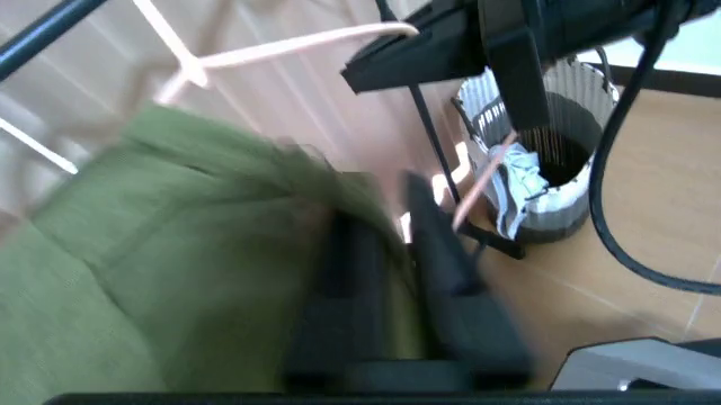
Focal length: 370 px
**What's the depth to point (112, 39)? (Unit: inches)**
22.6 inches

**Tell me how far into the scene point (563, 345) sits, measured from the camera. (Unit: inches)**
39.9 inches

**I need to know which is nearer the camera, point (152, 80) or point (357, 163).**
Point (152, 80)

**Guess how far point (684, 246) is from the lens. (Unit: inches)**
41.9 inches

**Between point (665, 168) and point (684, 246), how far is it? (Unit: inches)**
11.2 inches

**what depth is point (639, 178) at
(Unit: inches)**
47.7 inches

